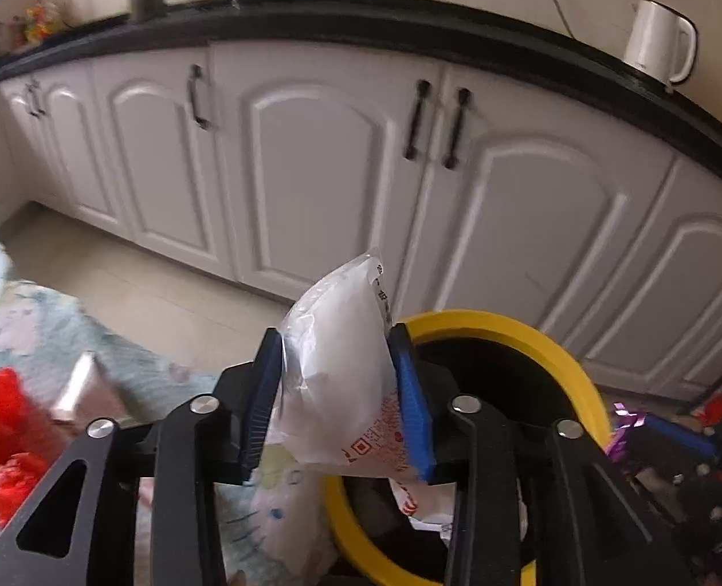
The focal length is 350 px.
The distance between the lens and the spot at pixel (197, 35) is 42.6 centimeters.
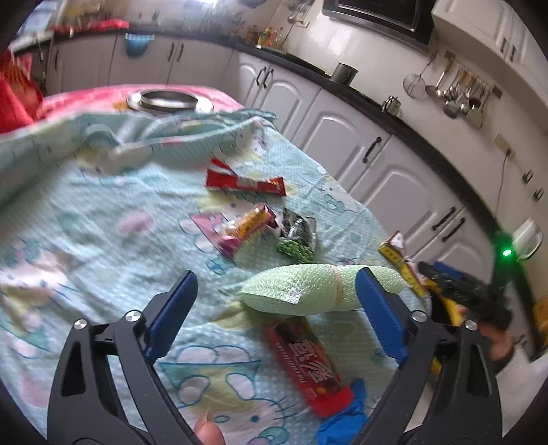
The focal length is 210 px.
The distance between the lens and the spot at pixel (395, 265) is 30.9 centimeters.
